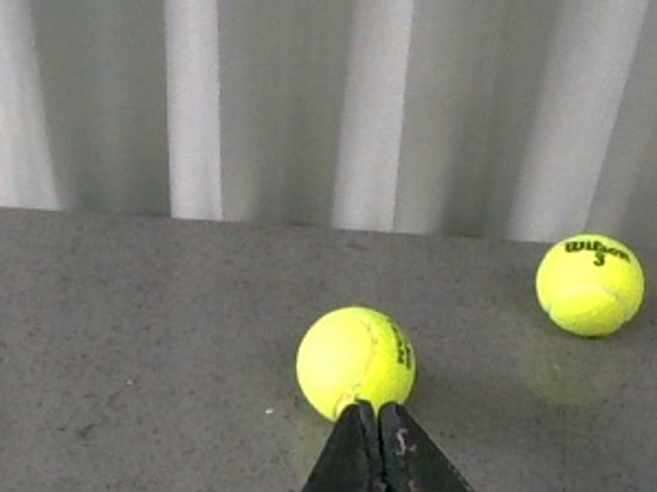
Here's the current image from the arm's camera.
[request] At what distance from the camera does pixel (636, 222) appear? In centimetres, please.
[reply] 73.9 centimetres
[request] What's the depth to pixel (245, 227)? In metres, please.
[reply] 0.705 metres
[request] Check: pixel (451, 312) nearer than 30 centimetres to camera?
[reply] no
